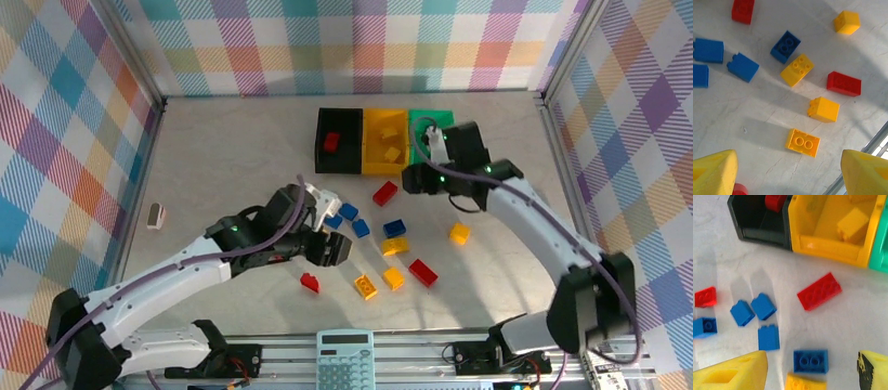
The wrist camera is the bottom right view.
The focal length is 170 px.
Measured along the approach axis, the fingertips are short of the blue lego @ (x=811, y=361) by 4.1 inches.
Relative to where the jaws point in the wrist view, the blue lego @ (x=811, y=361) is 4.5 inches down.
